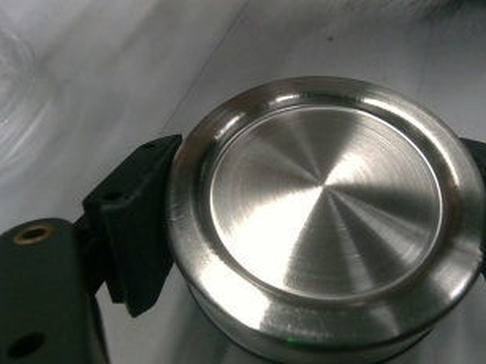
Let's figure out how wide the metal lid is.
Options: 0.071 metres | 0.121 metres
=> 0.071 metres
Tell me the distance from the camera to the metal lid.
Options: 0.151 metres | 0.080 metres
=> 0.080 metres
